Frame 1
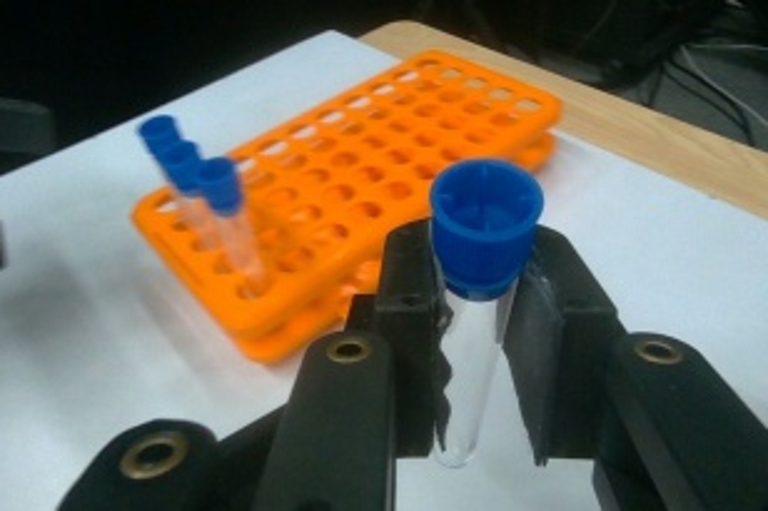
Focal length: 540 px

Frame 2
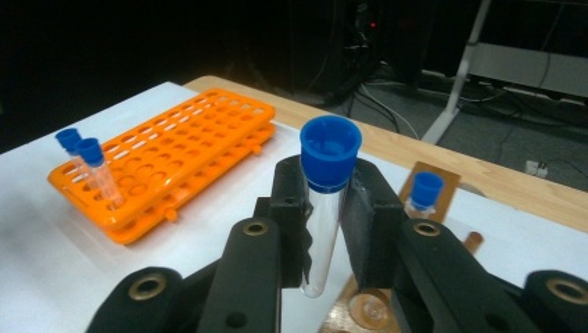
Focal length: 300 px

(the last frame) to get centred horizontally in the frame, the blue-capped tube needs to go right.
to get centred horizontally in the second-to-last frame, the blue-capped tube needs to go right.
